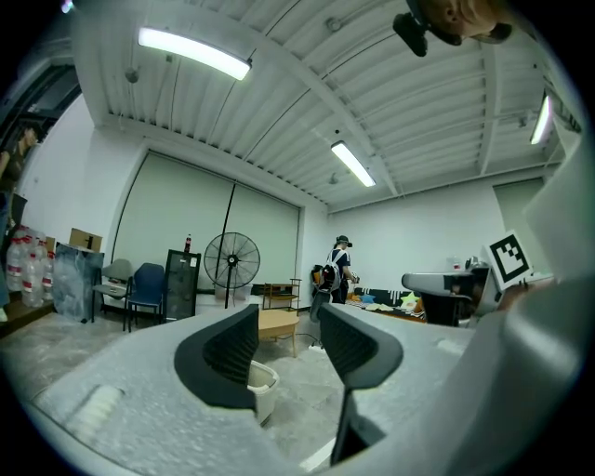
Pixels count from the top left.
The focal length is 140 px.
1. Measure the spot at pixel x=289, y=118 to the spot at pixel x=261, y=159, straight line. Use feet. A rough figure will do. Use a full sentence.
The direct distance between the spot at pixel x=289, y=118 and the spot at pixel x=261, y=159 works out to 3 feet.
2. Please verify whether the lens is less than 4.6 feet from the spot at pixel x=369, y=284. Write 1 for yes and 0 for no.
0
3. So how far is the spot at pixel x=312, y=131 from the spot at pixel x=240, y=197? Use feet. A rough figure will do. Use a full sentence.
The distance from the spot at pixel x=312, y=131 to the spot at pixel x=240, y=197 is 6 feet.
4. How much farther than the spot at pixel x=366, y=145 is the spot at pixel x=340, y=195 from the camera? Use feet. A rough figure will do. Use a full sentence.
The spot at pixel x=340, y=195 is farther from the camera than the spot at pixel x=366, y=145 by 6 feet.
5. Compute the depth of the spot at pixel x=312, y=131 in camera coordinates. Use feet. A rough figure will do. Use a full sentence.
Looking through the camera, the spot at pixel x=312, y=131 is about 6 feet away.
